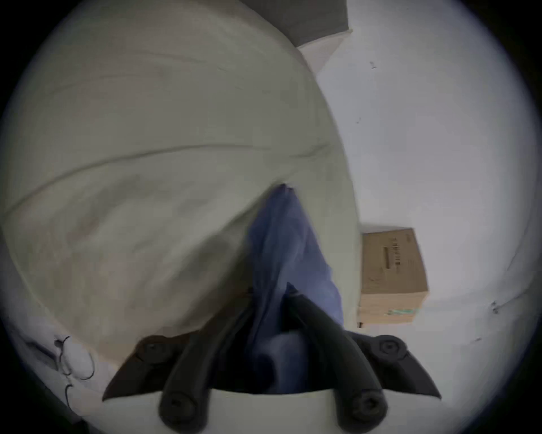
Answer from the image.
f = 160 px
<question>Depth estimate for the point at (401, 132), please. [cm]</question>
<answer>Somewhere near 71 cm.</answer>
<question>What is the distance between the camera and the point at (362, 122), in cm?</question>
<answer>It's roughly 79 cm from the lens.</answer>
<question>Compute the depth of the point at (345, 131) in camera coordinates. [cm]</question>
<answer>I'd estimate 88 cm.</answer>
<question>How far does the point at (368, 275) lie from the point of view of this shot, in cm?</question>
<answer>The depth is 93 cm.</answer>
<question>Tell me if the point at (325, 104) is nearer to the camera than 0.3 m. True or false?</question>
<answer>false</answer>
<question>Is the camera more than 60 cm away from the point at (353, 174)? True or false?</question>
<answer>true</answer>
